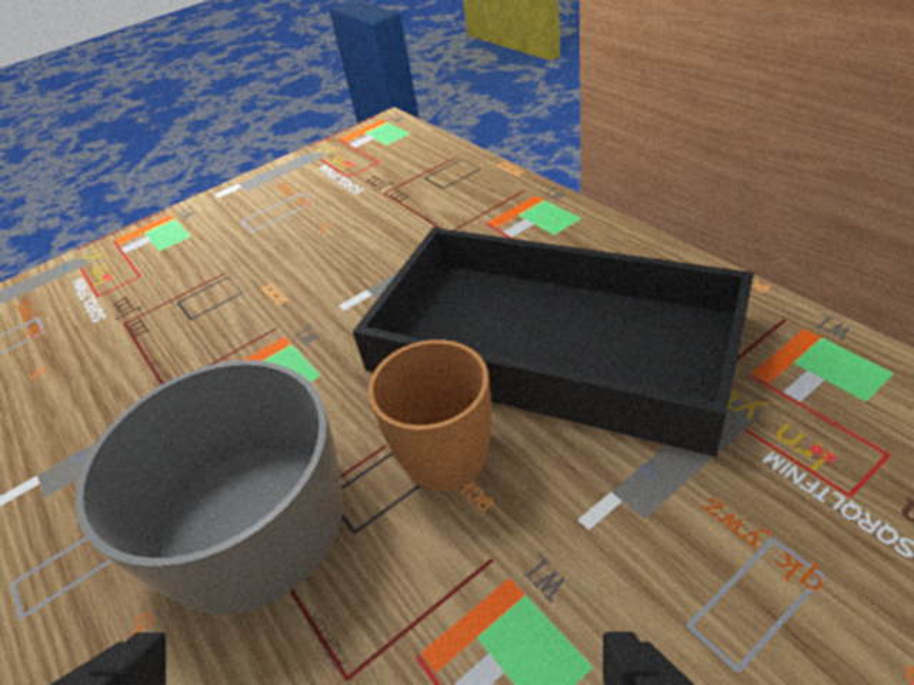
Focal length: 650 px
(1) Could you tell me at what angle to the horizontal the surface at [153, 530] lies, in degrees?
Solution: 80 deg
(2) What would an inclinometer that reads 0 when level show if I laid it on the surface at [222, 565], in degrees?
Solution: 86 deg
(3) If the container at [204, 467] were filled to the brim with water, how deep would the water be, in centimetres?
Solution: 7 centimetres
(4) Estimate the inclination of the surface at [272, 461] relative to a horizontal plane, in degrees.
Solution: 0 deg
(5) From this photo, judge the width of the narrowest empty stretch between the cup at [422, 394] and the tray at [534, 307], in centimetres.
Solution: 2 centimetres
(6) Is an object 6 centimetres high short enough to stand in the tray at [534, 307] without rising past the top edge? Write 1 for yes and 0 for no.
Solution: 0
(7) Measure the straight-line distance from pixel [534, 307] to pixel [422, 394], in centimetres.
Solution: 13 centimetres
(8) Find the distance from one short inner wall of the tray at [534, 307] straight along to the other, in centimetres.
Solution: 24 centimetres
